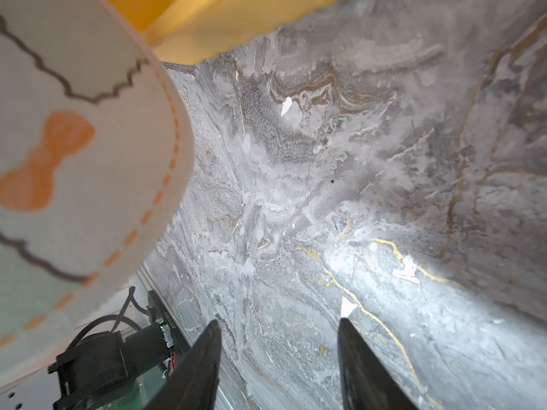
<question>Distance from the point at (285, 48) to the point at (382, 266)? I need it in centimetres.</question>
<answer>14.0</answer>
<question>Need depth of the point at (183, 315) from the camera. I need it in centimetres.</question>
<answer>38.1</answer>
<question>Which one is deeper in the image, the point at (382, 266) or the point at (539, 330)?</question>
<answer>point at (382, 266)</answer>
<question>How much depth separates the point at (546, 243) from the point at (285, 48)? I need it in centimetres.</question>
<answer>7.1</answer>
